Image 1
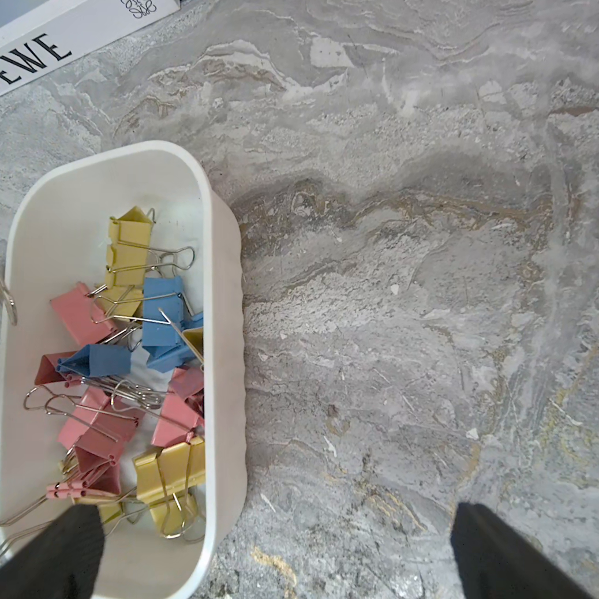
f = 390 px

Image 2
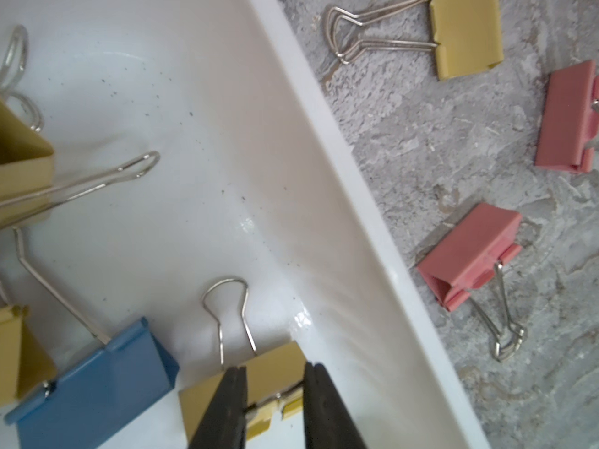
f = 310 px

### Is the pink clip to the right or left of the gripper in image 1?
left

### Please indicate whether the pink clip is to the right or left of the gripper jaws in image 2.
right

